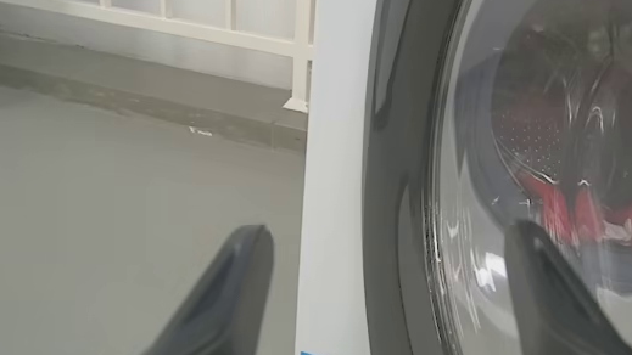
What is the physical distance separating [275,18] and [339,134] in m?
0.904

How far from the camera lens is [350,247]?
585mm

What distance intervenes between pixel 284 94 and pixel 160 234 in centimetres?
49.6

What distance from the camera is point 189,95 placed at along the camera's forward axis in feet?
4.750

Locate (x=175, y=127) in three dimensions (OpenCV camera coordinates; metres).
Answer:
(-0.335, -0.118, 1.486)

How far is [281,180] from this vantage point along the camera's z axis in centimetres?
133.4

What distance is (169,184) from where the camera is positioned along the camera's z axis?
129.2 cm

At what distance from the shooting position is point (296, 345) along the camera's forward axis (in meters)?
0.668

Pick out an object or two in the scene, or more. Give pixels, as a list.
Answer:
- door (389, 237)

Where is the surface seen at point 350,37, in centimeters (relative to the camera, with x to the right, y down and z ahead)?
(2.9, -11.7, 50.2)

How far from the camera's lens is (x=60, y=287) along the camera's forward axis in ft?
3.236

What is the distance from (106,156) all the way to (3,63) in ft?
1.315

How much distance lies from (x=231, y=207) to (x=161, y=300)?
0.298 m

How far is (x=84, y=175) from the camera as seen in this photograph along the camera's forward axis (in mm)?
1321

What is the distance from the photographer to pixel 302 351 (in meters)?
0.666
